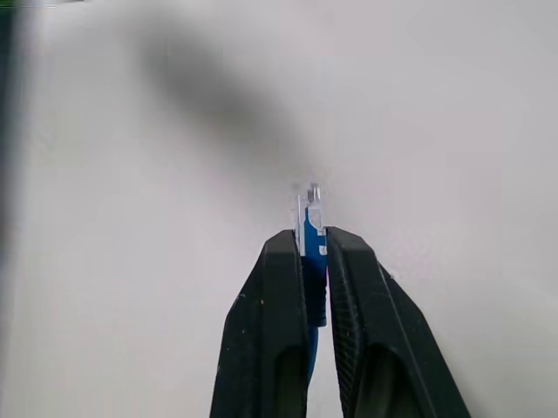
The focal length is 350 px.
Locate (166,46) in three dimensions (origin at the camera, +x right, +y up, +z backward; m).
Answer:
(-0.091, 0.137, -0.287)

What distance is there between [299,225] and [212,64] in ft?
0.69

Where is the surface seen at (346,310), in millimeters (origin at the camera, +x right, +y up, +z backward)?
(14, -20, -66)

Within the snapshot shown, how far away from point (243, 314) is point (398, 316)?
0.095 ft

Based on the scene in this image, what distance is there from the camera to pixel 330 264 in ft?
0.26

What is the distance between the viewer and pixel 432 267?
157 millimetres

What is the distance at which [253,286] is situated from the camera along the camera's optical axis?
0.07 m

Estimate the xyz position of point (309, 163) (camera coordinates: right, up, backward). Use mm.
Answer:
(21, 27, -201)

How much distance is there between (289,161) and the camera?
0.673ft

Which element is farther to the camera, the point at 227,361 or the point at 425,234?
the point at 425,234

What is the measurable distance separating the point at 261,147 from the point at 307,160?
32mm

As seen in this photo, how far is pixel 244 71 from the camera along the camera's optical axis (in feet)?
0.82

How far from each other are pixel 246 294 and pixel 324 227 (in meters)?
0.03

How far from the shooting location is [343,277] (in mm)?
71

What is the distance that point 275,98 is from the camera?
0.762ft

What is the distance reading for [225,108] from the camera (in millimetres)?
238

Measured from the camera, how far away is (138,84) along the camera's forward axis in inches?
10.73

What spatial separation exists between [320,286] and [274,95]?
7.00 inches

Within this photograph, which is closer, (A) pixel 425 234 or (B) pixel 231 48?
(A) pixel 425 234

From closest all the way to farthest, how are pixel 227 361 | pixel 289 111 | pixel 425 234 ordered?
1. pixel 227 361
2. pixel 425 234
3. pixel 289 111

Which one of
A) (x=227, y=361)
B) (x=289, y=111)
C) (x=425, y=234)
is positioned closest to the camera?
(x=227, y=361)

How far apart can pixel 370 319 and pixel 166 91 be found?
248 mm
